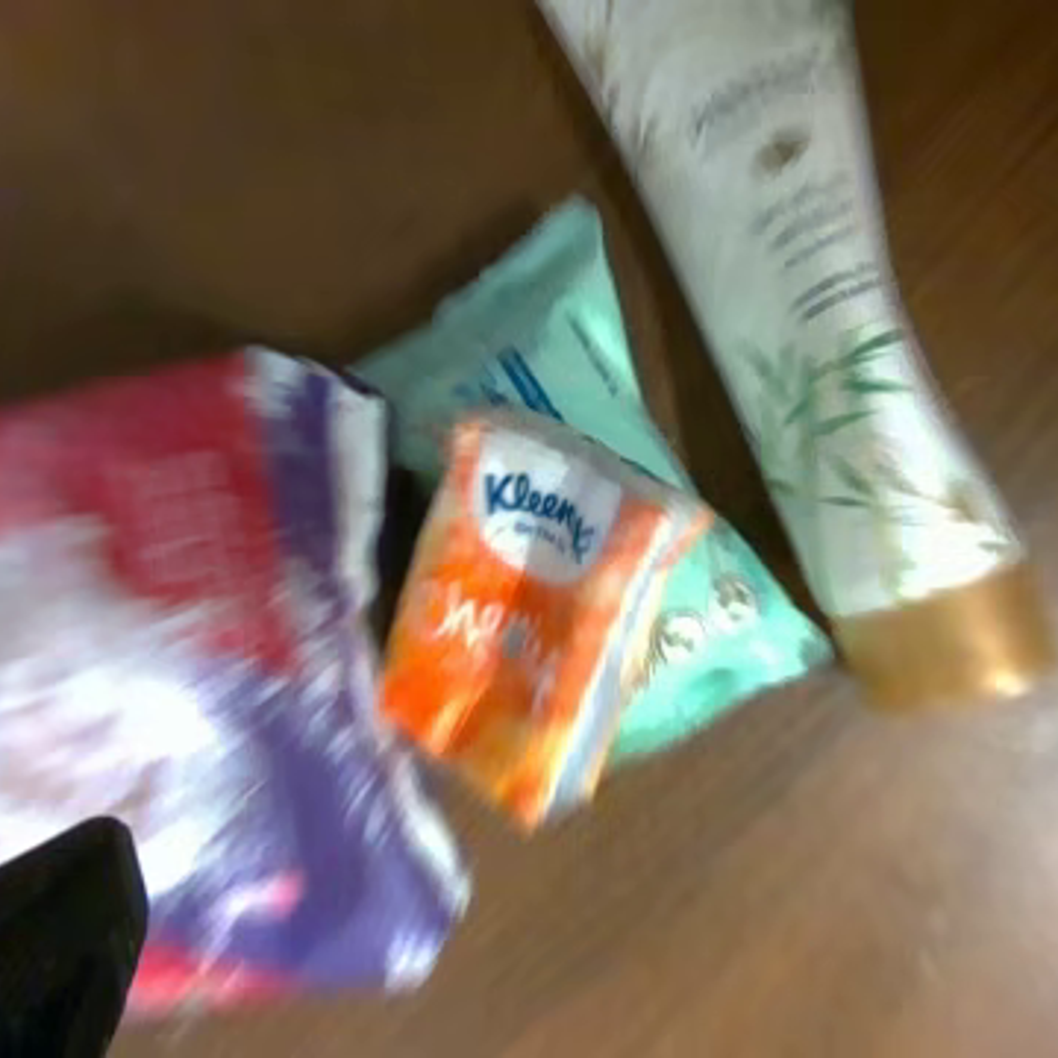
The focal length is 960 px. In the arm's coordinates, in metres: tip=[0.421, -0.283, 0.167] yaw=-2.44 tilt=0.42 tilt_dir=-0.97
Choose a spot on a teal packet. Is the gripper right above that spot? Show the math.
Teal packet: pixel (518, 348)
Spot straight below the gripper: (591, 690)
Gap right in the image: about -0.016 m
Gap up in the image: about 0.074 m
Image right, in the arm's axes = (cos(yaw), sin(yaw)) = (cos(-2.44), sin(-2.44)) = (-0.764, -0.645)
Image up, in the arm's axes = (-sin(yaw), cos(yaw)) = (0.645, -0.764)
Move = gap right * image right + gap up * image up = -0.016 * (-0.764, -0.645) + 0.074 * (0.645, -0.764) = (0.060, -0.046) m
Goal = tip + move = (0.421, -0.283) + (0.060, -0.046) = (0.481, -0.329) m
Length of the move = sqrt(0.060^2 + (-0.046)^2) = 0.076 m
Lined up (within 0.02 m)? 0.076 >= 0.02, so no
